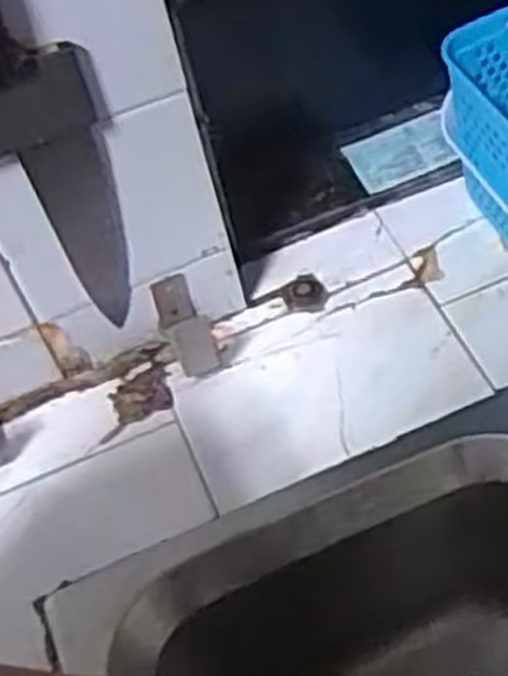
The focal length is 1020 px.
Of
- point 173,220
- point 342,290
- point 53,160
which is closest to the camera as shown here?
point 53,160

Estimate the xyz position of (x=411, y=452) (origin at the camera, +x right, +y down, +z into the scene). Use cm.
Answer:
(11.4, 8.3, 72.2)

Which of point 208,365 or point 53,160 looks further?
point 208,365

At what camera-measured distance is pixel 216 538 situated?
2.323ft

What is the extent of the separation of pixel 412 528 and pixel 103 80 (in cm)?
41.4

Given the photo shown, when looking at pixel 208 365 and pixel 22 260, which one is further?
pixel 208 365

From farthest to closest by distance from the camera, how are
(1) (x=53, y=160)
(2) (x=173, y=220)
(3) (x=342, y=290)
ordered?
(3) (x=342, y=290) → (2) (x=173, y=220) → (1) (x=53, y=160)

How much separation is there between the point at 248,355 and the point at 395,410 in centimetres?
12.7

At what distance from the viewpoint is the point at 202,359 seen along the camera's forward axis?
0.776 meters

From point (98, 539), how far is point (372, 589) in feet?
0.766

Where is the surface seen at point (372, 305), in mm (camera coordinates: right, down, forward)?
(96, -26, 810)

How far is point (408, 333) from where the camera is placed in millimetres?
787

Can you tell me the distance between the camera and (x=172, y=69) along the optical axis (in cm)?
64.5

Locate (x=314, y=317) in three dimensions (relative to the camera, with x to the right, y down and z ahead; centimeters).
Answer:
(4.9, -1.6, 80.8)

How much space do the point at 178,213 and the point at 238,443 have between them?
0.172 meters

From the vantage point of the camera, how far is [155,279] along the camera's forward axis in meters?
0.764

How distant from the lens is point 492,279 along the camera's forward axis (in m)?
0.802

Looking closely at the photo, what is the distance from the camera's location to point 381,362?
0.774m

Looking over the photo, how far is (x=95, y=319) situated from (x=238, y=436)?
138 mm

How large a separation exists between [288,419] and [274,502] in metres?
0.067

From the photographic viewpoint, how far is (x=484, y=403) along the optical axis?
73.5 centimetres

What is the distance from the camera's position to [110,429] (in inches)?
30.90
